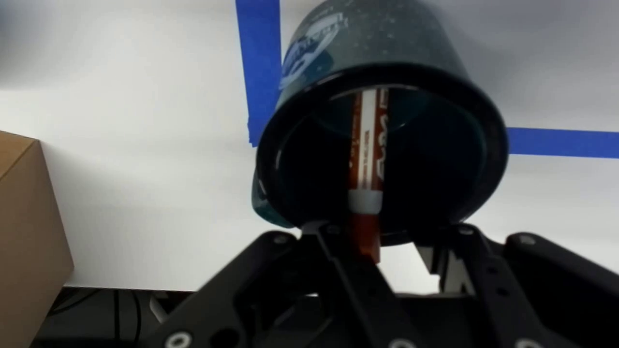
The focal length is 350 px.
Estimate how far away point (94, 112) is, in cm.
24.6
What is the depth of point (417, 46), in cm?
13.0
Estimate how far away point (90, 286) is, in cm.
42.9
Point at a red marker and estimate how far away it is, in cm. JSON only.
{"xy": [366, 166], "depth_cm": 16.2}
